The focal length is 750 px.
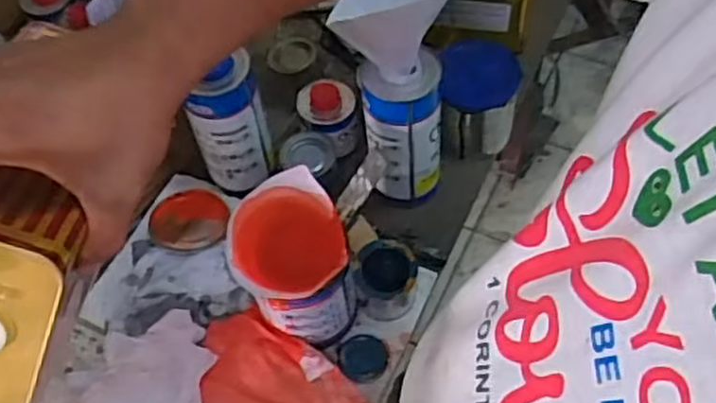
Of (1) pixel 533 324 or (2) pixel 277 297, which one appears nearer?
(1) pixel 533 324

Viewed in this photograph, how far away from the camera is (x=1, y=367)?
1.190 ft

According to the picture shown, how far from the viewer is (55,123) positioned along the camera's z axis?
1.114ft

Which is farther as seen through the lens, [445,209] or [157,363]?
[445,209]

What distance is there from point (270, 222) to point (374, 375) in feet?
0.650

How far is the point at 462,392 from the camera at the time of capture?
1.322ft

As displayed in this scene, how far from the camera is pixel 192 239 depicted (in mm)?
887

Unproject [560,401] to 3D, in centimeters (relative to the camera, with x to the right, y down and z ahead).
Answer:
(9.0, 8.9, 33.5)

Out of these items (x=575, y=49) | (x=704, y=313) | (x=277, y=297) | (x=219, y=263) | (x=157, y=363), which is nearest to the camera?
(x=704, y=313)

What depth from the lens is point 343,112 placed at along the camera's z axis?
35.82 inches

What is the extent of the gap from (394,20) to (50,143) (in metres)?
0.442

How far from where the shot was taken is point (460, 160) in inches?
37.97

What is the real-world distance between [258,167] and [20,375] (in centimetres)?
54.4

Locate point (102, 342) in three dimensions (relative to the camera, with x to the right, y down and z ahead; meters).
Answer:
(-0.280, 0.155, 0.825)

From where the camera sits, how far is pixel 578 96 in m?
1.865

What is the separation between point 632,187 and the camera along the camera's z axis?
0.312 metres

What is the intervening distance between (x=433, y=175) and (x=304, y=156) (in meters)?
0.156

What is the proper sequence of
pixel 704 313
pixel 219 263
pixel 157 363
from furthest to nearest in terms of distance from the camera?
pixel 219 263 → pixel 157 363 → pixel 704 313

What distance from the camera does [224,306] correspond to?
2.750 feet

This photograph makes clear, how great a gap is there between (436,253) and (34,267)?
0.579m

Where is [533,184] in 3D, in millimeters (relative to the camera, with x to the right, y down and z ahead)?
(410, -39, 1743)

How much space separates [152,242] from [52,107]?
0.562 m
